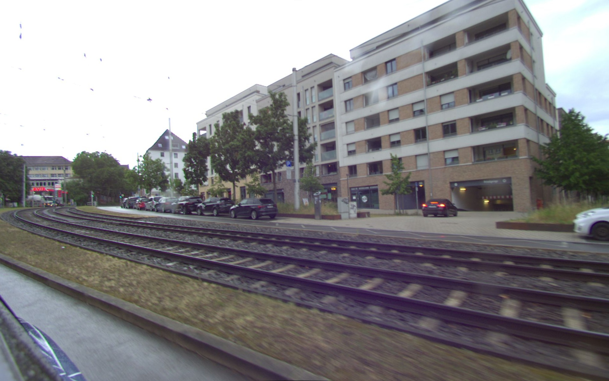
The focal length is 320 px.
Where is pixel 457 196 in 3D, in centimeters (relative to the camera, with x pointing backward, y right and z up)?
(-3394, 1696, -68)

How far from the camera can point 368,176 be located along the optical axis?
3994 centimetres

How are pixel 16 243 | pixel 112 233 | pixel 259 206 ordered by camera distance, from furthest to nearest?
pixel 259 206 > pixel 112 233 > pixel 16 243

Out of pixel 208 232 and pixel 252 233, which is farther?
pixel 208 232

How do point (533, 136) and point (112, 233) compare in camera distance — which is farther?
point (533, 136)

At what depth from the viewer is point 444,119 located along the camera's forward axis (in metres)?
33.0

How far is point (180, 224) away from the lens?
17.4m

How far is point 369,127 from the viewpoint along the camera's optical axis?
41564 millimetres

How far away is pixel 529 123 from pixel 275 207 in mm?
25533

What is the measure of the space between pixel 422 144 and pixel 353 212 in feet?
57.7

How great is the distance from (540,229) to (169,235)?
14.9 m

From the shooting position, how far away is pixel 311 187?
3738 cm

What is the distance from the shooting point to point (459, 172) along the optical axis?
105 ft

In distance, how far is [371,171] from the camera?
4124 cm

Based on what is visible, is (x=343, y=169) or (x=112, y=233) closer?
(x=112, y=233)

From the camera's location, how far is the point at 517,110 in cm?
3011

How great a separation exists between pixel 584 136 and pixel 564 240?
2259cm

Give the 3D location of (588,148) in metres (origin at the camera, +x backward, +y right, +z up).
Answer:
(-26.25, 23.92, 3.28)

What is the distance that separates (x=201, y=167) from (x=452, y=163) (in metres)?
26.7

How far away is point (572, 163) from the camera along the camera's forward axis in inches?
1010

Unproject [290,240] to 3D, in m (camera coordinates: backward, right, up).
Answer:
(-10.98, -0.32, -1.73)

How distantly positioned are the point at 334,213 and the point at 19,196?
9360 cm

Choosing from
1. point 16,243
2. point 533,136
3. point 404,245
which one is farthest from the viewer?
point 533,136
